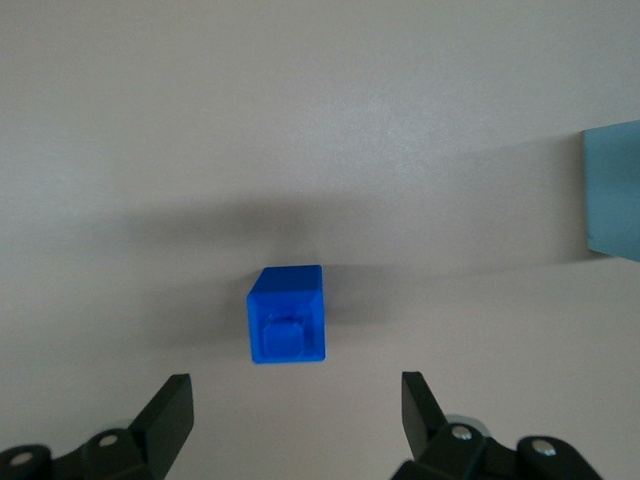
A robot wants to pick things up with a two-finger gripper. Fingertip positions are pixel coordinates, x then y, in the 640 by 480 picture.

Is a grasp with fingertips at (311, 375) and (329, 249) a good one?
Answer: Yes

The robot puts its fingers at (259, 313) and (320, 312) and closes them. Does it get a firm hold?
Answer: No

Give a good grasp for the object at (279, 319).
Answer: [[238, 314], [340, 311]]

